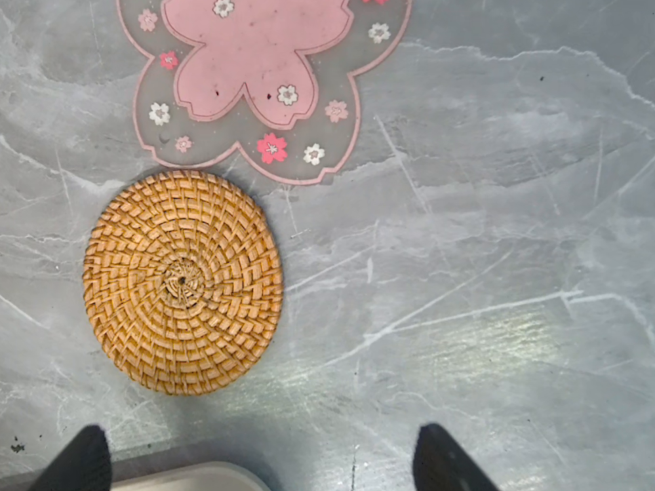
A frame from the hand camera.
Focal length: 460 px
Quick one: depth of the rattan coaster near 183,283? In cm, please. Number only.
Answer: 23.8
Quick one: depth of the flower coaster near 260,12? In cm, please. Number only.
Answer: 24.0
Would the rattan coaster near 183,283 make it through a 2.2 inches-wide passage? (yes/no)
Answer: No
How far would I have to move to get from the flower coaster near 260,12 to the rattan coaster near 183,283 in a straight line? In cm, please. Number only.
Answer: 13.8
